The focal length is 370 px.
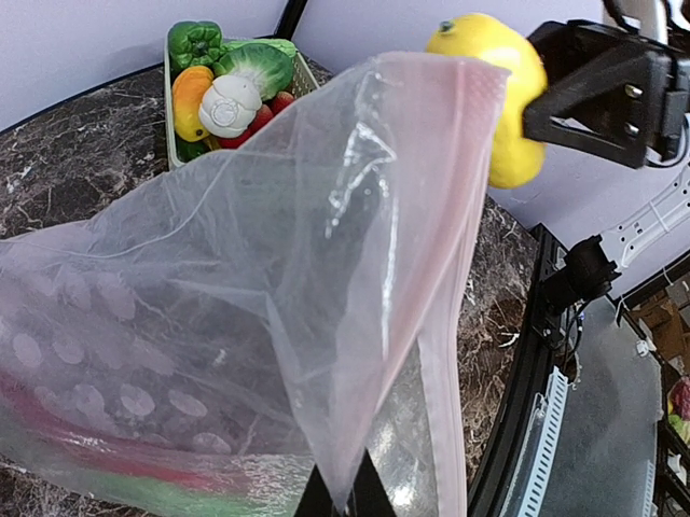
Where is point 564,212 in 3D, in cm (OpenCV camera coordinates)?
(48.4, -10.0, 67.6)

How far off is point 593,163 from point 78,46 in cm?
89.4

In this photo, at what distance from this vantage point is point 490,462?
0.360 m

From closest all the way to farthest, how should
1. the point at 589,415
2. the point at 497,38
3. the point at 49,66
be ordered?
the point at 497,38 < the point at 49,66 < the point at 589,415

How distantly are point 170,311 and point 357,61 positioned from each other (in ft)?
2.250

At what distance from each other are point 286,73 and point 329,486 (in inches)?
18.07

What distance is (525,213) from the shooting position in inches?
28.64

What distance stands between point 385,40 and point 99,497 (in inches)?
32.81

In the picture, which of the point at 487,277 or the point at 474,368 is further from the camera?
the point at 487,277

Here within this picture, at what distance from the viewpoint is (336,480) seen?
0.071m

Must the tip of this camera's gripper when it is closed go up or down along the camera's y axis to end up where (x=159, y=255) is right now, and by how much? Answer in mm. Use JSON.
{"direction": "up", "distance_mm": 57}

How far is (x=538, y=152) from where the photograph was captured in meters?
0.177

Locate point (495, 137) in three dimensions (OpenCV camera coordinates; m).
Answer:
(0.077, -0.059, 0.161)

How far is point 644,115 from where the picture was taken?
13.3 cm

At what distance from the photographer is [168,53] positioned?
15.21 inches

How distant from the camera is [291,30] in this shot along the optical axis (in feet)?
2.431

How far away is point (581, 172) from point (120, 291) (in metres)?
0.773

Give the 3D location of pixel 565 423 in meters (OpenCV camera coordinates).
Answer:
(0.340, 0.243, 0.438)

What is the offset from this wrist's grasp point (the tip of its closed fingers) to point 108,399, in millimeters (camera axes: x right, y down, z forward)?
(-158, 41, 116)

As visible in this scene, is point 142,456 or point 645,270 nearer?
point 142,456

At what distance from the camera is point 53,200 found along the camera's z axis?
0.315 metres

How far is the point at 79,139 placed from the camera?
14.44 inches

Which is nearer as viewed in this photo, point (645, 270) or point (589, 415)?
point (589, 415)

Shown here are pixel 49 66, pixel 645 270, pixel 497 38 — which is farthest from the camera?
pixel 645 270

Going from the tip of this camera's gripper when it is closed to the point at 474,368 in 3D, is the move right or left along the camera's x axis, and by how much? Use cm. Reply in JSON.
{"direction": "right", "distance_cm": 17.2}

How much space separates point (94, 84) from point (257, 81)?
31.1 cm

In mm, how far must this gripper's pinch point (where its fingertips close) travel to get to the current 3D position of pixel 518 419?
423
